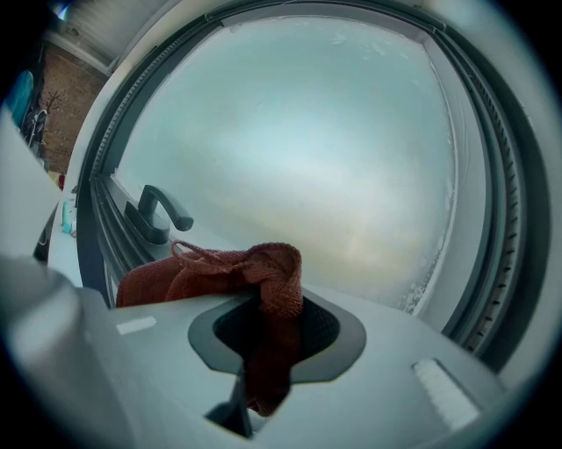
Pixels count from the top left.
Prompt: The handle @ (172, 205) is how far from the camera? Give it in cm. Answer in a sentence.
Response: The handle @ (172, 205) has a depth from the camera of 10.3 centimeters.

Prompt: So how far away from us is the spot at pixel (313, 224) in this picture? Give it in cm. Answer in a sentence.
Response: From the lens, the spot at pixel (313, 224) is about 12.7 centimeters away.

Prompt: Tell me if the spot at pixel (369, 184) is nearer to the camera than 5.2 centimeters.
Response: no

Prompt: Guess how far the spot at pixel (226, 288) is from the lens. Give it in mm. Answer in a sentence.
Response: In this image, the depth of the spot at pixel (226, 288) is roughly 85 millimeters.

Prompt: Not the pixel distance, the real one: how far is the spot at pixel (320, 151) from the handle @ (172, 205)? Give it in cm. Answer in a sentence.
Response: The spot at pixel (320, 151) and the handle @ (172, 205) sit about 15.7 centimeters from each other.

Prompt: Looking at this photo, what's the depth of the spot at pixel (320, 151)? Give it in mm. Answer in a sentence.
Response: The depth of the spot at pixel (320, 151) is 126 millimeters.

